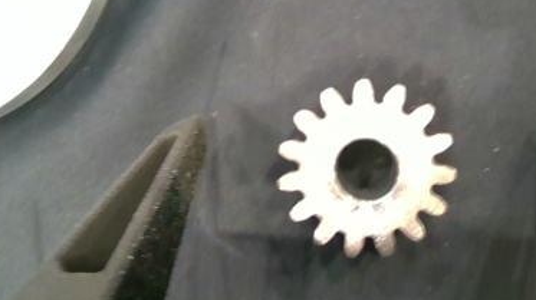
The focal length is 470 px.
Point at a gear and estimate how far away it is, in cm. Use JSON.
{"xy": [367, 174], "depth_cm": 13.1}
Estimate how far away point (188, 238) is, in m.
0.139
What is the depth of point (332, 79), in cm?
13.2
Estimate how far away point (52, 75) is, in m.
0.133
